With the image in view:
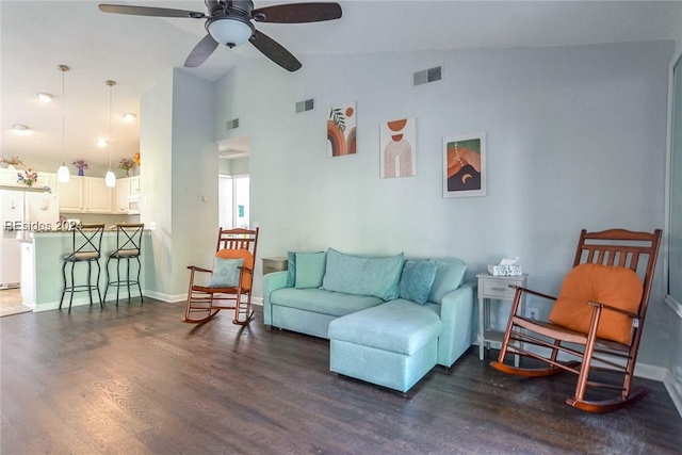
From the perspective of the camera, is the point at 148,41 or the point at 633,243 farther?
the point at 148,41

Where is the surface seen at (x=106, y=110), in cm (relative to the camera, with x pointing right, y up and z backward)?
(-389, 194, -585)

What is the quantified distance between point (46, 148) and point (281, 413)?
7.83 metres

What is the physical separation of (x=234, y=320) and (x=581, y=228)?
135 inches

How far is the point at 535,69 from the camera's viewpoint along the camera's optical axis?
2986mm

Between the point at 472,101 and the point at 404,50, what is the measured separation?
0.93m

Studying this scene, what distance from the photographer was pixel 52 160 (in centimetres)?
744

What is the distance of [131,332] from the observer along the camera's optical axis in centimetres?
361

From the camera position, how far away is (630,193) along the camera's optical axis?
2.65 m

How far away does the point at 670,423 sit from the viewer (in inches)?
78.8

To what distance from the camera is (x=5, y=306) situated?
4.70 metres

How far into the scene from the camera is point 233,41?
93.7 inches

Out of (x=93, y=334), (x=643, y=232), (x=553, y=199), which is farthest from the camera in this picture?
(x=93, y=334)

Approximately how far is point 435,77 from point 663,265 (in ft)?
7.95

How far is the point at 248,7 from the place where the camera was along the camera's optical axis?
2256mm

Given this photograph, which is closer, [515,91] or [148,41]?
[515,91]

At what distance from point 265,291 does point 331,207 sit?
1.25 m

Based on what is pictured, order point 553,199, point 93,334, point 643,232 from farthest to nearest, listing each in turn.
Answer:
point 93,334
point 553,199
point 643,232

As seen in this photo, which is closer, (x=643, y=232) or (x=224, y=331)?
(x=643, y=232)

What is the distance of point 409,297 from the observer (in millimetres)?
3096

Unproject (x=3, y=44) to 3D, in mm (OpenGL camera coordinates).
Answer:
(-3790, 2060, -3971)

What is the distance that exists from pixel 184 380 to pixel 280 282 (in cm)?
148

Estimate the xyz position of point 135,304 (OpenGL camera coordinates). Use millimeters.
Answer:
(-2848, -1065, -4906)
